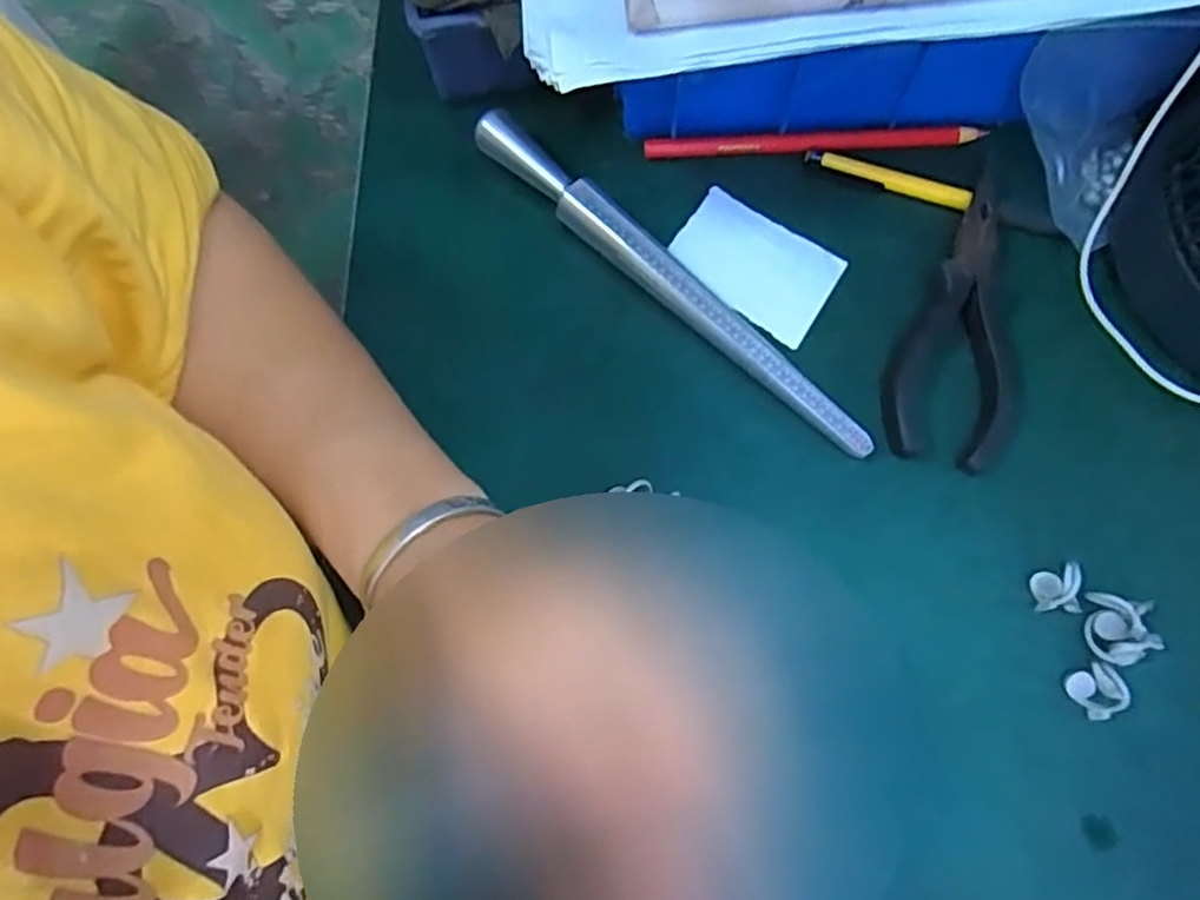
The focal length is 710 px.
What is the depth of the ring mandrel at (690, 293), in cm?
33.3
